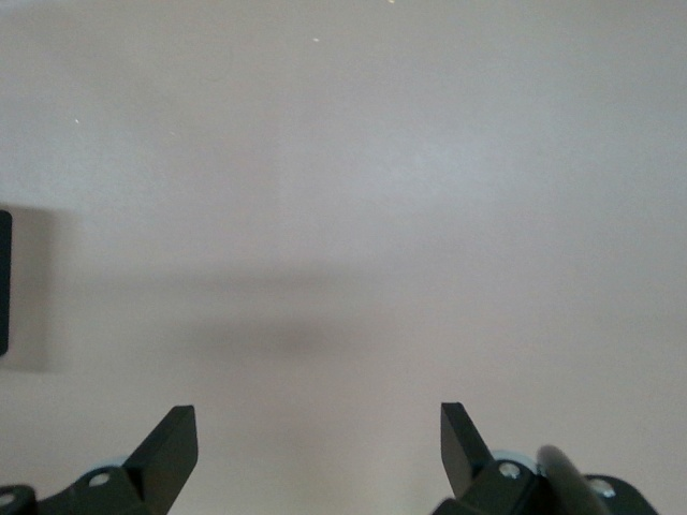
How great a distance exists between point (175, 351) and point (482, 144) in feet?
1.783

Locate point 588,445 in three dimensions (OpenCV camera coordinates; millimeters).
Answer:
(364, 280, 617)

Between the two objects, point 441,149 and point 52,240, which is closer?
point 441,149

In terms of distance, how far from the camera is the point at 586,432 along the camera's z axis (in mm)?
615

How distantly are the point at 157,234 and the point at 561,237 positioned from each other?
23.05 inches

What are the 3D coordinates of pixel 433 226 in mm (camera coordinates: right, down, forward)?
(124, -46, 592)

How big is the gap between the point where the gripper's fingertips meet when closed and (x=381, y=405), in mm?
492

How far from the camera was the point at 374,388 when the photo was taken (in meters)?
0.623

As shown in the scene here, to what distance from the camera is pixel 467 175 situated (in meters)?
0.582

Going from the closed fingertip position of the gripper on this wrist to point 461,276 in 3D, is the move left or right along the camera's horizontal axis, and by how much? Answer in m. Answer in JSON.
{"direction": "right", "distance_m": 0.176}

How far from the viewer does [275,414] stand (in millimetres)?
634

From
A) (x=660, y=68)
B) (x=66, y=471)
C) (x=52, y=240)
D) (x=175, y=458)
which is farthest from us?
(x=66, y=471)

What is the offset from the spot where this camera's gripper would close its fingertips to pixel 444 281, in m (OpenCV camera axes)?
(0.153, -0.027, 0.436)

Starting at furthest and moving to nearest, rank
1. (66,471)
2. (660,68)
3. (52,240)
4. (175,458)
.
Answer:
(66,471) > (52,240) > (660,68) > (175,458)

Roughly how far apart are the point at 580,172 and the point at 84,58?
719 millimetres

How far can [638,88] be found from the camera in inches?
21.98

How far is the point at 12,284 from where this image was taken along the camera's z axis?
62.9 centimetres

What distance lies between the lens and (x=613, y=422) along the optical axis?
611 mm

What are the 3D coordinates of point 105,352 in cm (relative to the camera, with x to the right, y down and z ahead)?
(-37.1, 14.4, 63.5)

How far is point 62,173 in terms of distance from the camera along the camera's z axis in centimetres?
60.7

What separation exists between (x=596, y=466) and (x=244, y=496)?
0.542m

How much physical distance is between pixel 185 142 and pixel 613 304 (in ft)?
2.160

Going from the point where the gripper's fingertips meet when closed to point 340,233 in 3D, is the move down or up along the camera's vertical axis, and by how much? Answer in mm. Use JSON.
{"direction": "up", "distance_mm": 97}

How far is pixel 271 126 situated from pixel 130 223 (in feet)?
0.832

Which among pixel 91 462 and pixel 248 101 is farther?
pixel 91 462

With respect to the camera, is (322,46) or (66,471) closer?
(322,46)

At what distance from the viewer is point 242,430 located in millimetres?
639
